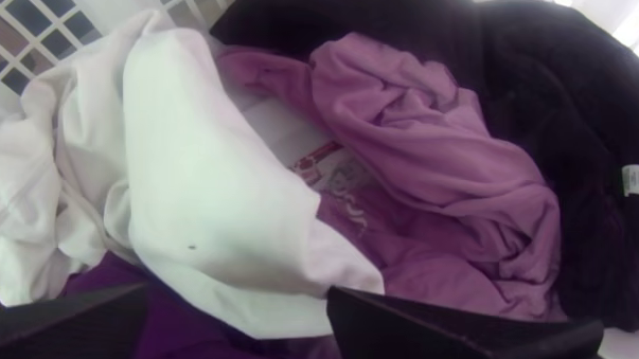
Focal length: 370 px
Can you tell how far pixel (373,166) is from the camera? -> 0.213 meters
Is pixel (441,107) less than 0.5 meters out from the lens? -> yes
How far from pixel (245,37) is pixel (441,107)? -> 0.140 meters
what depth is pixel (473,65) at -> 0.221 meters
